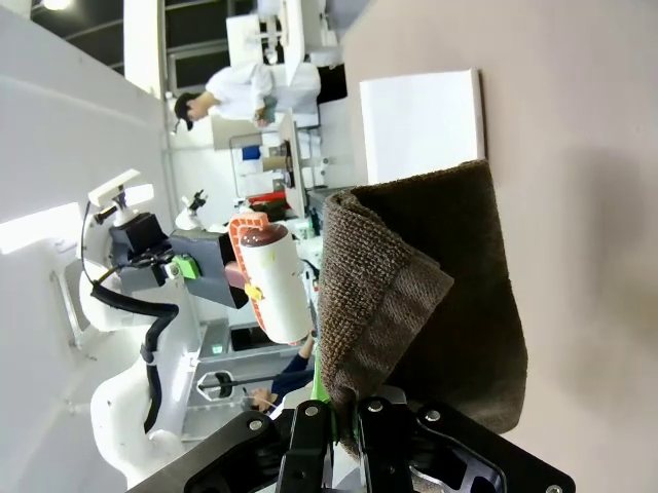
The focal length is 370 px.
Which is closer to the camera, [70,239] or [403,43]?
[403,43]

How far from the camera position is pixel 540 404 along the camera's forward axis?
0.26 m

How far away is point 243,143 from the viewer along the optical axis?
4884 millimetres

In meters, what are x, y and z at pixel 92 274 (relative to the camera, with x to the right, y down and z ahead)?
(-0.332, 0.028, 0.455)

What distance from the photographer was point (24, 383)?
5.069ft

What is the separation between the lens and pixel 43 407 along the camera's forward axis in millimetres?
1665

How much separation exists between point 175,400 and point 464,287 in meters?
4.53

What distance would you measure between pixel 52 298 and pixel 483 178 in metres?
2.75

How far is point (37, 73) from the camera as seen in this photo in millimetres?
1906

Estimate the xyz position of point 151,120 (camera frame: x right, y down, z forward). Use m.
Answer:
(-2.459, -1.864, 4.604)

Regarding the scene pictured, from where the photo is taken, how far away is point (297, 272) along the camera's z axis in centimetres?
32.2

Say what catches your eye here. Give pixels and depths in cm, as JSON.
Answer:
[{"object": "roller", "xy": [272, 272], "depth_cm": 30.8}, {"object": "cloth", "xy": [432, 298], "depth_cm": 10.8}]

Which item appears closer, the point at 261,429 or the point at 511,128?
the point at 261,429

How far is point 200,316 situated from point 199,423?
5.771 feet

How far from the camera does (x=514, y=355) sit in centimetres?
12.5

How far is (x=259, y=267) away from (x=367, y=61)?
0.45m

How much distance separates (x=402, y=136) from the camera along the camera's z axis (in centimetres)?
33.5
